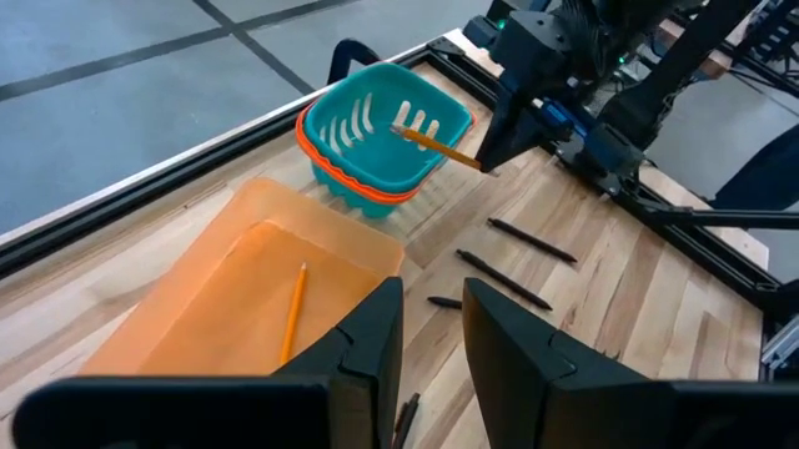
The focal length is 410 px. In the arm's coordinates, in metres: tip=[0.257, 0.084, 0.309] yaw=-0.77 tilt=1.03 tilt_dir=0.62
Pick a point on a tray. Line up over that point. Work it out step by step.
Tray: pixel (239, 267)
Where the gripper would land: below the image
Offset right in the image ≈ -0.102 m
Offset up in the image ≈ 0.183 m
Image right, in the arm's axes = (cos(yaw), sin(yaw)) = (cos(-0.77), sin(-0.77)) = (0.718, -0.696)
Image up, in the arm's axes = (-sin(yaw), cos(yaw)) = (0.696, 0.718)
Move = offset right * image right + offset up * image up = -0.102 * (0.718, -0.696) + 0.183 * (0.696, 0.718) = (0.054, 0.202) m
New position = tip + move = (0.257, 0.084) + (0.054, 0.202) = (0.311, 0.286) m
Length of the move = sqrt(0.054^2 + 0.202^2) = 0.209 m
Already lined up (within 0.02 m)? 0.209 >= 0.02, so no
